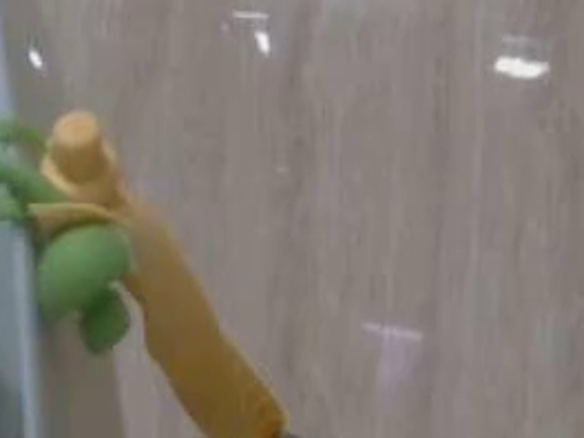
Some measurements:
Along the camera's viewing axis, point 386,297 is 52.5 centimetres out.
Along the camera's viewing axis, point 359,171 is 55.0 centimetres out.
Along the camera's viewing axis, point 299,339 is 52.6 centimetres out.
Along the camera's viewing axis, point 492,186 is 53.6 centimetres out.
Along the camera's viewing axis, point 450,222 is 53.4 centimetres out.
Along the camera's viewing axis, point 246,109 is 57.1 centimetres out.
